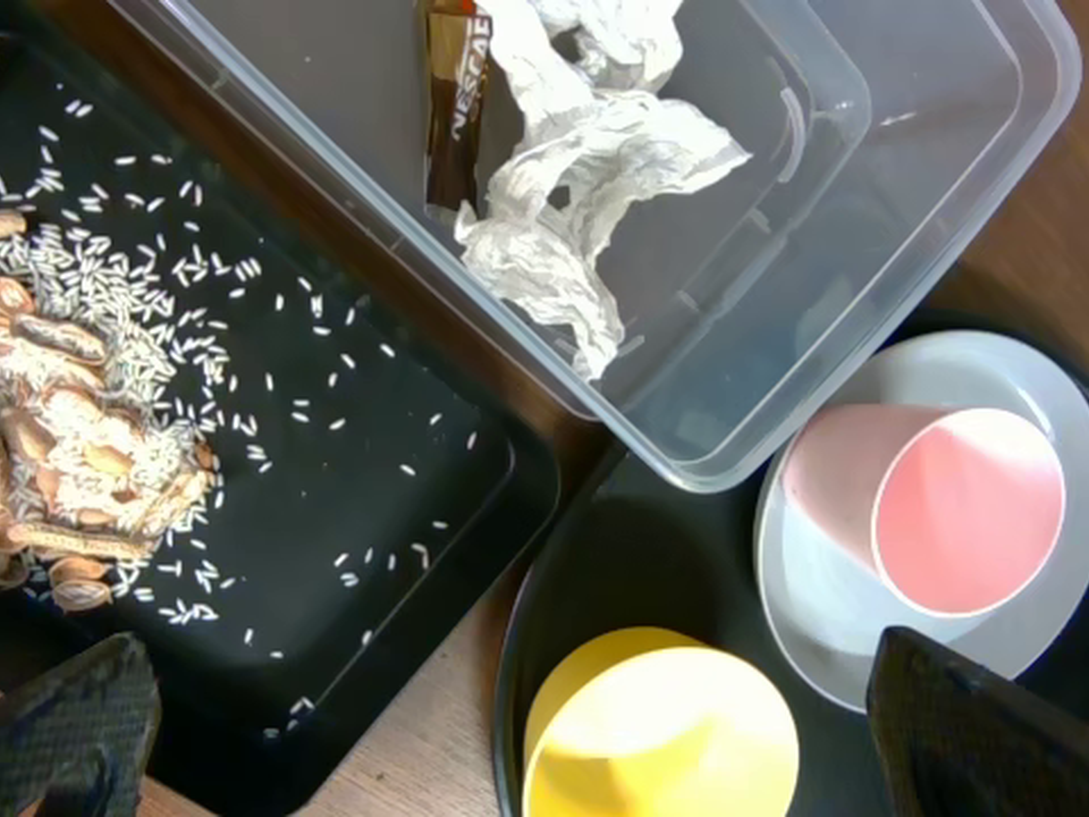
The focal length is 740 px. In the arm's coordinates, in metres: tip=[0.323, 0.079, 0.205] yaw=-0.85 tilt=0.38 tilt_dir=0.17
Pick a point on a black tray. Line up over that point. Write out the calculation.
Black tray: pixel (645, 559)
Going straight down, the gripper lands at: (412, 424)
Offset right in the picture ≈ 0.105 m
Offset up in the picture ≈ -0.064 m
Picture right, in the arm's axes = (cos(yaw), sin(yaw)) = (cos(-0.85), sin(-0.85)) = (0.660, -0.751)
Picture up, in the arm's axes = (-sin(yaw), cos(yaw)) = (0.751, 0.660)
Move = offset right × picture right + offset up × picture up = 0.105 × (0.660, -0.751) + (-0.064) × (0.751, 0.660) = (0.021, -0.121) m
Target = tip + move = (0.323, 0.079) + (0.021, -0.121) = (0.344, -0.042) m
Length of the move = √(0.021² + (-0.121)²) = 0.123 m
Lined up already (within 0.02 m)? 0.123 ≥ 0.02, so no
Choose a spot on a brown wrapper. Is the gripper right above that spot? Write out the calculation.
Brown wrapper: pixel (463, 60)
Going straight down, the gripper lands at: (412, 424)
Offset right in the picture ≈ 0.016 m
Offset up in the picture ≈ 0.131 m
Picture right, in the arm's axes = (cos(yaw), sin(yaw)) = (cos(-0.85), sin(-0.85)) = (0.660, -0.751)
Picture up, in the arm's axes = (-sin(yaw), cos(yaw)) = (0.751, 0.660)
Move = offset right × picture right + offset up × picture up = 0.016 × (0.660, -0.751) + 0.131 × (0.751, 0.660) = (0.109, 0.074) m
Target = tip + move = (0.323, 0.079) + (0.109, 0.074) = (0.432, 0.153) m
Length of the move = √(0.109² + 0.074²) = 0.132 m
Lined up (within 0.02 m)? 0.132 ≥ 0.02, so no
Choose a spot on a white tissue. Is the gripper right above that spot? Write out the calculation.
White tissue: pixel (625, 146)
Going straight down, the gripper lands at: (412, 424)
Offset right in the picture ≈ 0.083 m
Offset up in the picture ≈ 0.112 m
Picture right, in the arm's axes = (cos(yaw), sin(yaw)) = (cos(-0.85), sin(-0.85)) = (0.660, -0.751)
Picture up, in the arm's axes = (-sin(yaw), cos(yaw)) = (0.751, 0.660)
Move = offset right × picture right + offset up × picture up = 0.083 × (0.660, -0.751) + 0.112 × (0.751, 0.660) = (0.139, 0.012) m
Target = tip + move = (0.323, 0.079) + (0.139, 0.012) = (0.462, 0.091) m
Length of the move = √(0.139² + 0.012²) = 0.140 m
Lined up (within 0.02 m)? 0.140 ≥ 0.02, so no
